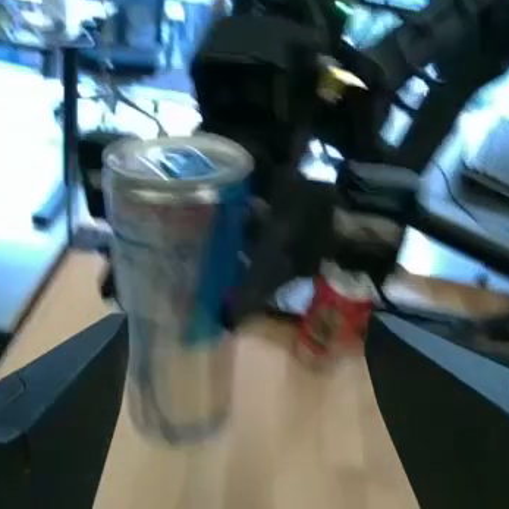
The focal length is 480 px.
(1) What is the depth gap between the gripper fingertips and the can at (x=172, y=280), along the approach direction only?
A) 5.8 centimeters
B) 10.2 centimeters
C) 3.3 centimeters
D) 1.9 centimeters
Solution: A
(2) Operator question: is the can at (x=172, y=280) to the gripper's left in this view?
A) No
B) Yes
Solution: B
